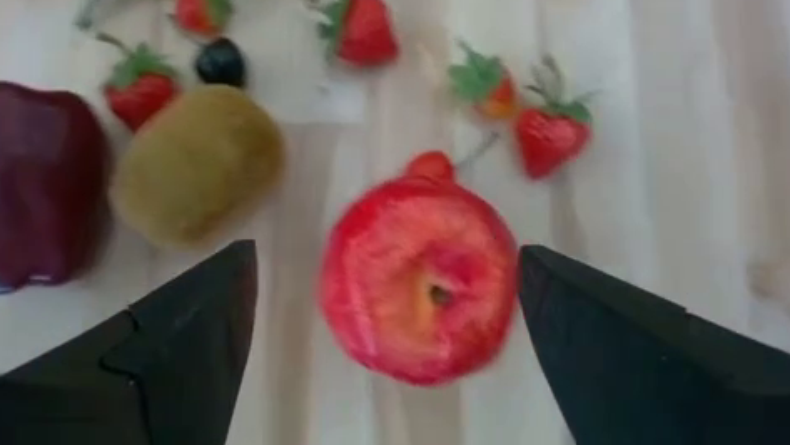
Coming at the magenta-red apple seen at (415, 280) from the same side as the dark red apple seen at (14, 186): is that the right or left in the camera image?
Left
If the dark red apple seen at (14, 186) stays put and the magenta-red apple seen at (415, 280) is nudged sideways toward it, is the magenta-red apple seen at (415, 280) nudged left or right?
Left
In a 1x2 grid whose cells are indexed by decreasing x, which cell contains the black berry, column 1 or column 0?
Column 1
